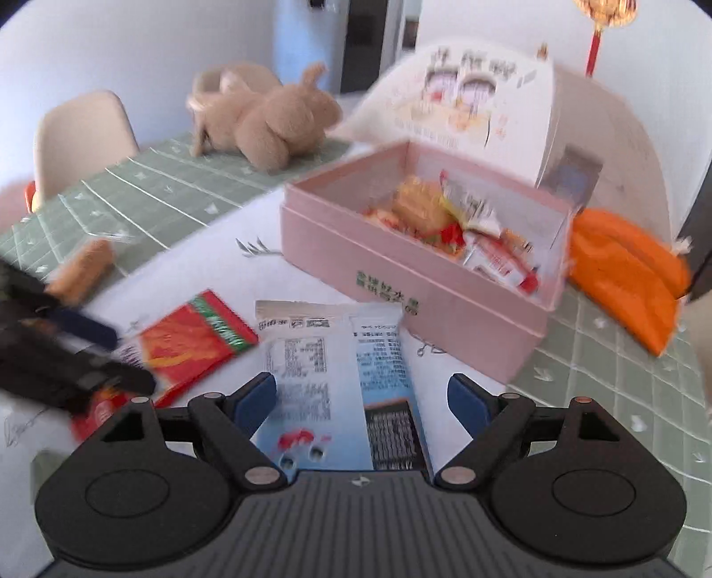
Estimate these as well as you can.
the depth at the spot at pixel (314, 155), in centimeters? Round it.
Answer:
46 centimeters
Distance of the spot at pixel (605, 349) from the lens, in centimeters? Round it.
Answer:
23 centimeters
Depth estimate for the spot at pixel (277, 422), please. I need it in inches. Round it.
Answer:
5 inches
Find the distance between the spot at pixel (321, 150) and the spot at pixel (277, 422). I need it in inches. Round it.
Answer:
17 inches
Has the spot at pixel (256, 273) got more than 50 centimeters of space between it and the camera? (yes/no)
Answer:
No
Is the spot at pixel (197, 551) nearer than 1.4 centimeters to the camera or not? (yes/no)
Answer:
No
